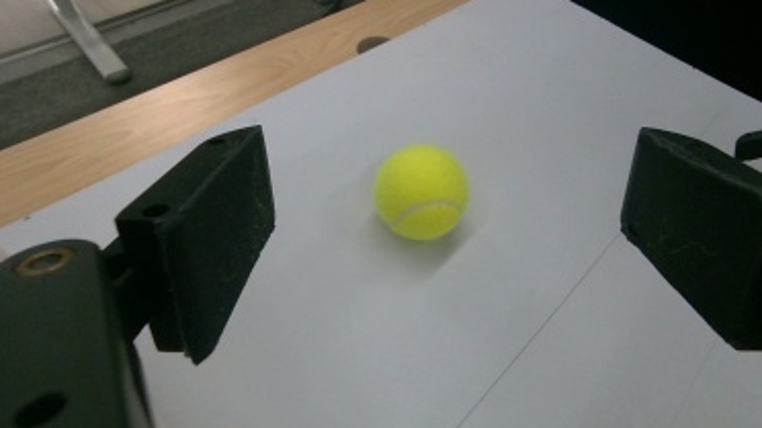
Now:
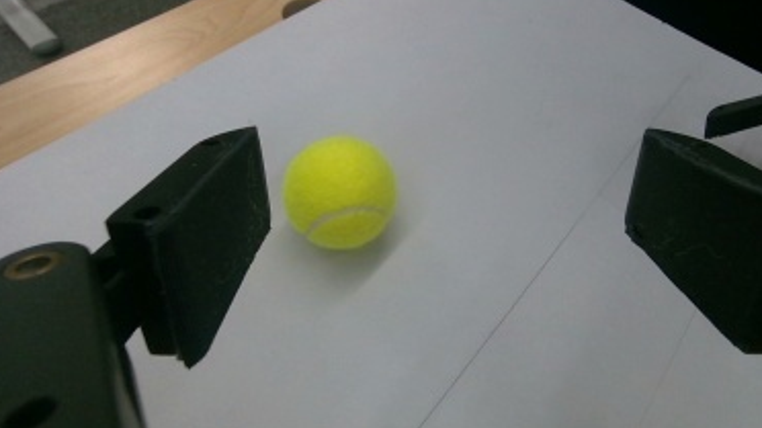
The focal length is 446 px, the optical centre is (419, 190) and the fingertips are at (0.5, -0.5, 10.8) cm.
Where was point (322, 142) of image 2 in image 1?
[409, 148]
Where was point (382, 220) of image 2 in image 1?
[458, 215]
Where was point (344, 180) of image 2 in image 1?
[431, 177]
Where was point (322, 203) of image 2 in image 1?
[412, 196]
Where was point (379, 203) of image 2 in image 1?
[458, 200]
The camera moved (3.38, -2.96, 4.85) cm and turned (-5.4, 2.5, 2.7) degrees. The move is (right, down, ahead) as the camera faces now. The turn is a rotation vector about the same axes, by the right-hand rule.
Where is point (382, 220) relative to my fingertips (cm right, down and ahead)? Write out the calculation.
In image 1: (458, 215)
Lens distortion: small
Without the rotation = (458, 215) rotated by (5.4, -2.5, -2.7) degrees = (439, 172)
Disparity in x = 439 − 382 = 57 px
Pixels from centre = 439 − 419 = 20 px
Depth = (focal length × move right − pixels from centre × move ahead) ÷ disparity = (446 × 3.38 − 20 × 4.85) ÷ 57 = (1507.48 − 97) ÷ 57 = 1410.48 ÷ 57 = 24.7 cm
Right of the camera = (x − centre x) × depth ÷ focal length = (382 − 419) × 24.7 ÷ 446 = -2.0 cm
Down from the camera = (y − centre y) × depth ÷ focal length = (220 − 190) × 24.7 ÷ 446 = 1.7 cm
Offset = (right, down, depth) − fingertips = (-2.0, 1.7, 24.7) − (0.5, -0.5, 10.8) = (-2.5, 2.2, 13.9) cm
Is that point where the fingertips would close? no
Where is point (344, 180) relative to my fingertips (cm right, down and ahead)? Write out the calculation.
In image 1: (431, 177)
Lens distortion: small
Without the rotation = (431, 177) rotated by (5.4, -2.5, -2.7) degrees = (410, 135)
Disparity in x = 410 − 344 = 66 px
Pixels from centre = 410 − 419 = -9 px
Depth = (focal length × move right − pixels from centre × move ahead) ÷ disparity = (446 × 3.38 − (-9) × 4.85) ÷ 66 = (1507.48 − (-43.65)) ÷ 66 = 1551.13 ÷ 66 = 23.5 cm
Right of the camera = (x − centre x) × depth ÷ focal length = (344 − 419) × 23.5 ÷ 446 = -4.0 cm
Down from the camera = (y − centre y) × depth ÷ focal length = (180 − 190) × 23.5 ÷ 446 = -0.5 cm
Offset = (right, down, depth) − fingertips = (-4.0, -0.5, 23.5) − (0.5, -0.5, 10.8) = (-4.5, 0.0, 12.7) cm
Is that point where the fingertips would close? no
